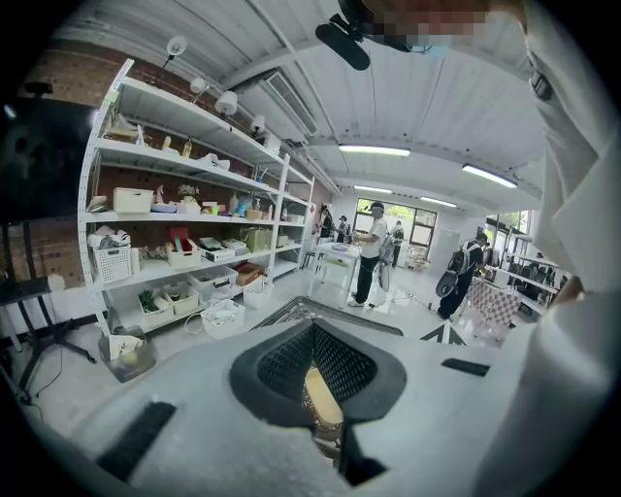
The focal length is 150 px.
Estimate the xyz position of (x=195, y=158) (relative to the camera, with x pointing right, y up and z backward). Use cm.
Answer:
(-138.4, 106.3, -131.1)

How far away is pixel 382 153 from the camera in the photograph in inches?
113.59

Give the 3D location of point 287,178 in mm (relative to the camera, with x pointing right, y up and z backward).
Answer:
(-490, 1420, -2792)

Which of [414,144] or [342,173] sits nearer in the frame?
[414,144]

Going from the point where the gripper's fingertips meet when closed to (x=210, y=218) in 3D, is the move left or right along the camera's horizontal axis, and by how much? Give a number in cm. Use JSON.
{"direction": "left", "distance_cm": 91.8}

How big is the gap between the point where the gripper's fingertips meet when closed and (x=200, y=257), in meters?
1.33

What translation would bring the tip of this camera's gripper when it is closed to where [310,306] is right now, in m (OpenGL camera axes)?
(-0.013, -0.281, -0.692)

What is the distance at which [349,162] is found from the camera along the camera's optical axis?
152.97 inches

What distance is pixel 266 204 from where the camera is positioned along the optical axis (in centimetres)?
268.9

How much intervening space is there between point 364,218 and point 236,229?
5.27m

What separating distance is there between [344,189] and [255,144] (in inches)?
208.88

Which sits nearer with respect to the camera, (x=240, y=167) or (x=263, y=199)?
(x=240, y=167)

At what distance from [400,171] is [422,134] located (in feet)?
6.06

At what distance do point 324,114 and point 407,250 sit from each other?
5.98 m

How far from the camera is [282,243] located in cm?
239.2

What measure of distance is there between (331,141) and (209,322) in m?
3.62

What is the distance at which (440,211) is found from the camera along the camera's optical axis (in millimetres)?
5040

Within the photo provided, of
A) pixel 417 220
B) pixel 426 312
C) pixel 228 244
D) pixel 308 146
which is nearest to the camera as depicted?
pixel 228 244

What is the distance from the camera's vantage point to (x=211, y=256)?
48.34 inches

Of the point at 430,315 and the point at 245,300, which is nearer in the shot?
the point at 245,300

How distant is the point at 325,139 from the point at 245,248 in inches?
110.82

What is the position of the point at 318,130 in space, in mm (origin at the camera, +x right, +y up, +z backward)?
(144, 2424, -2548)

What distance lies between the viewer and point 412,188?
391.0cm

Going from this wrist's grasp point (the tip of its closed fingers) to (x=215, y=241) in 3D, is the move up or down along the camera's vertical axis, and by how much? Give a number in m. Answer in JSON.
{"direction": "up", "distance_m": 0.125}

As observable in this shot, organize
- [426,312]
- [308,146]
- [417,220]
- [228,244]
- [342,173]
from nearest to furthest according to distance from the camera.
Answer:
1. [228,244]
2. [426,312]
3. [308,146]
4. [342,173]
5. [417,220]

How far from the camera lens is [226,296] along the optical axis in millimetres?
1379

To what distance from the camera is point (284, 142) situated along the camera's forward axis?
2650 millimetres
